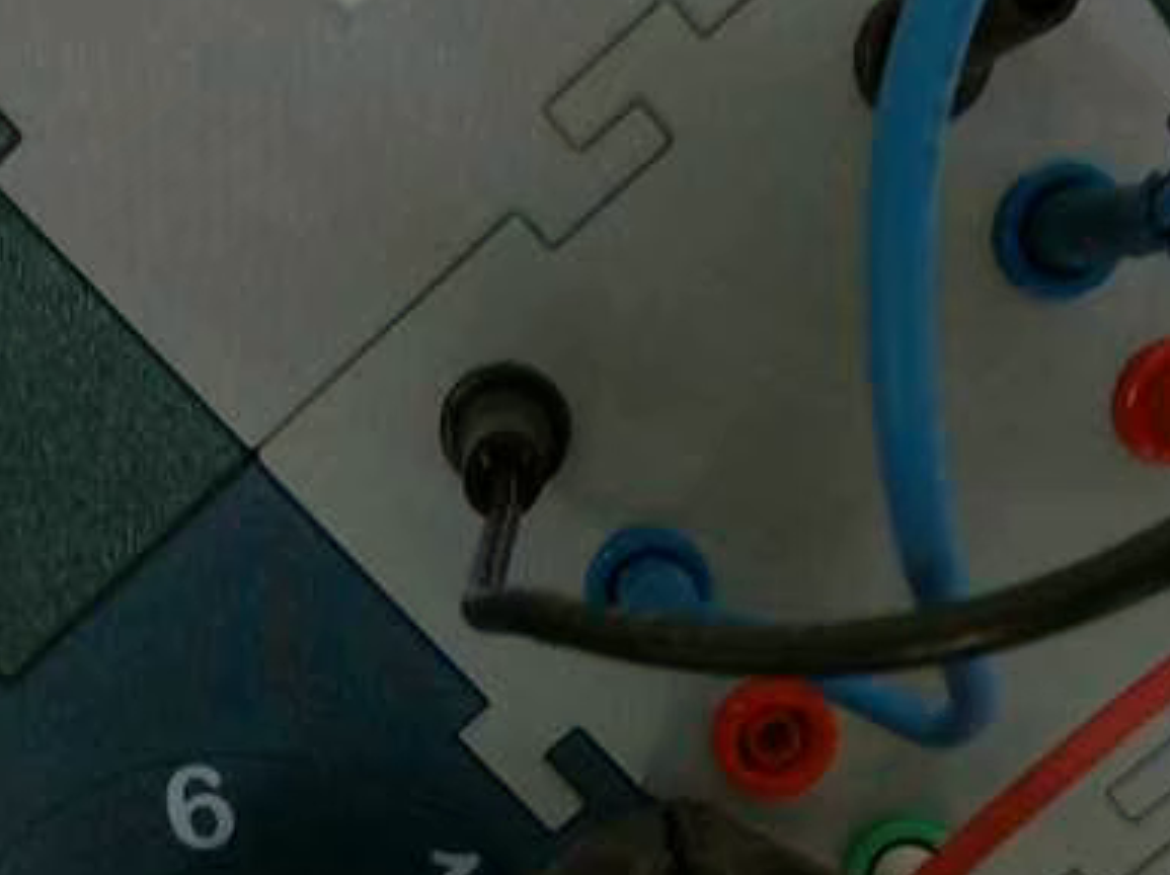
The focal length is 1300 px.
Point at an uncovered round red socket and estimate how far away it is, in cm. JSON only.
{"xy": [776, 736], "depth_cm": 14.6}
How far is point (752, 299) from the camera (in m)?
0.134
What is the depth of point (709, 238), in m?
0.132
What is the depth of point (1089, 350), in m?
0.137
